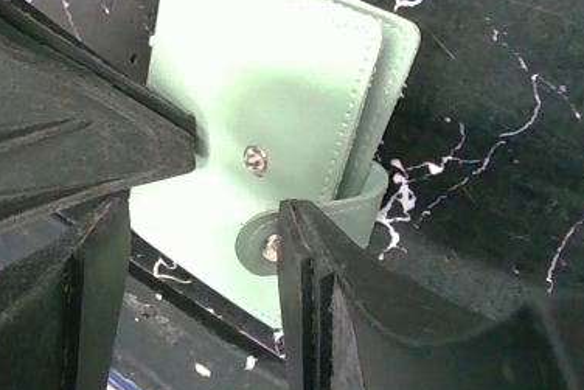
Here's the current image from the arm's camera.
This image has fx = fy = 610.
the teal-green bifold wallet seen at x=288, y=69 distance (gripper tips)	0.045 m
